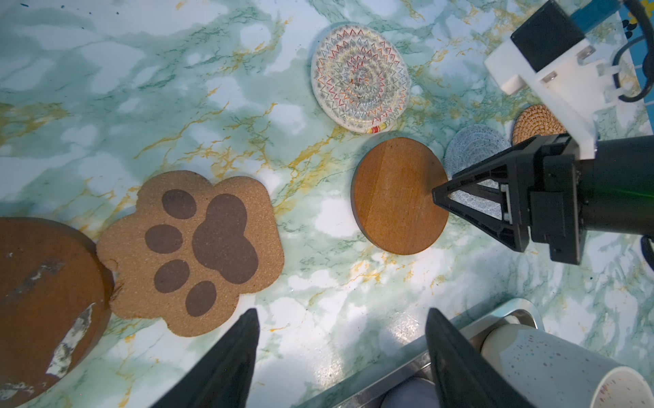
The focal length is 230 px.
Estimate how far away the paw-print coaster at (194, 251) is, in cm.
17.1
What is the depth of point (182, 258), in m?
0.177
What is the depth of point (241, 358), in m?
0.081
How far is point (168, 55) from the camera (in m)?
0.189
